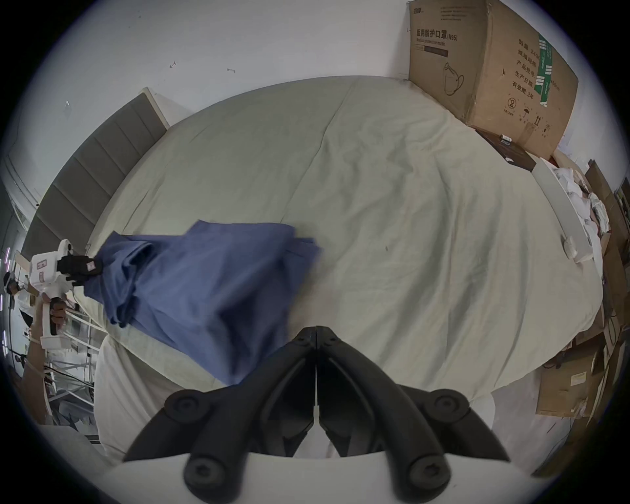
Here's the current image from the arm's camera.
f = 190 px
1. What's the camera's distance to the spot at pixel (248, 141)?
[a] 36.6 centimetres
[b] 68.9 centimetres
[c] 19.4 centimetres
a
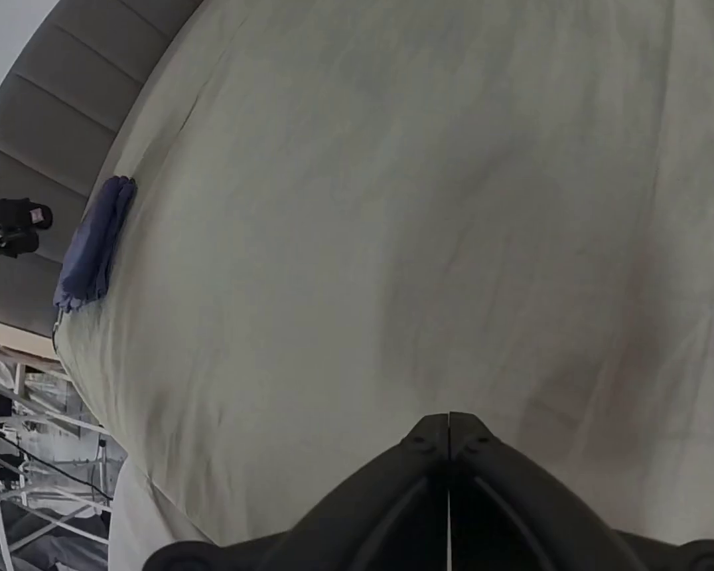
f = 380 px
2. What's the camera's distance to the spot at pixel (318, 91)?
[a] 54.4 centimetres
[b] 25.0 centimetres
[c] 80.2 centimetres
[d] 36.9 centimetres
b
